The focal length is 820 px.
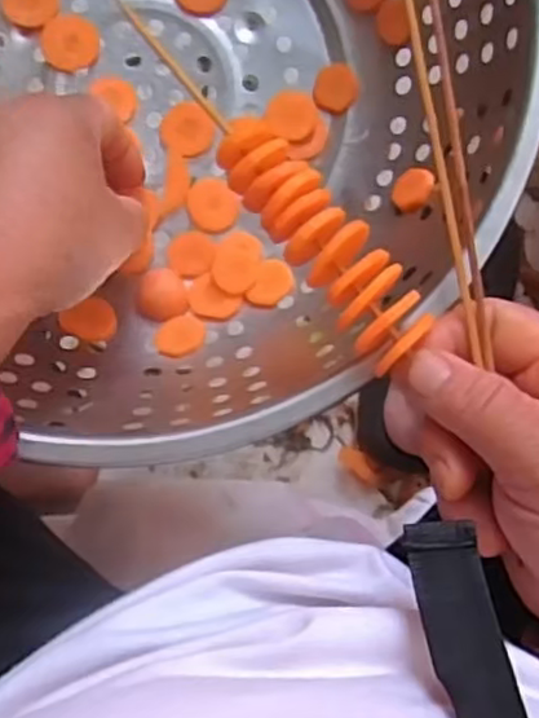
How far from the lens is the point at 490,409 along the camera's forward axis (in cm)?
26.0

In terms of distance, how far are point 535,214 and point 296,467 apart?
0.993ft

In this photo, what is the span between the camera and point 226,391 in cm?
34.3

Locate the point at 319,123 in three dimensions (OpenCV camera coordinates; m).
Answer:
(0.024, -0.114, 0.394)

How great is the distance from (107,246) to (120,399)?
6.6 centimetres

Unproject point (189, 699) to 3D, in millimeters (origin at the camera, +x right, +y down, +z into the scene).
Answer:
(-23, 99, 241)

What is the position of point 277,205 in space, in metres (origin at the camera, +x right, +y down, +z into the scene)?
(0.003, -0.053, 0.282)

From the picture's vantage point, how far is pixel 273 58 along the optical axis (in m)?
0.400

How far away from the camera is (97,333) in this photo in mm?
381

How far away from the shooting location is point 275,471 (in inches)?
27.48

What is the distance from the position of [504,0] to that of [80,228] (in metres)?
0.192

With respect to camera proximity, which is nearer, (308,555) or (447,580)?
(447,580)

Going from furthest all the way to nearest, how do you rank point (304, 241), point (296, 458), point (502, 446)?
point (296, 458), point (304, 241), point (502, 446)

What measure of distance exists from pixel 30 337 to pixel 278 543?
0.151 metres

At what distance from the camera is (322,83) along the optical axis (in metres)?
0.397

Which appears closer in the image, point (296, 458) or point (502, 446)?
point (502, 446)

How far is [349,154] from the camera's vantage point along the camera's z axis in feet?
1.295

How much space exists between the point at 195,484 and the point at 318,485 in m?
0.152

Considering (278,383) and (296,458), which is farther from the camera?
(296,458)

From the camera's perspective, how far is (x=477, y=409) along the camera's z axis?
26.1 centimetres

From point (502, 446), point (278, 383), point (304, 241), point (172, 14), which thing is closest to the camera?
point (502, 446)

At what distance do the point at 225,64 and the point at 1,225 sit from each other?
0.167m

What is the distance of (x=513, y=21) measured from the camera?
0.319 m
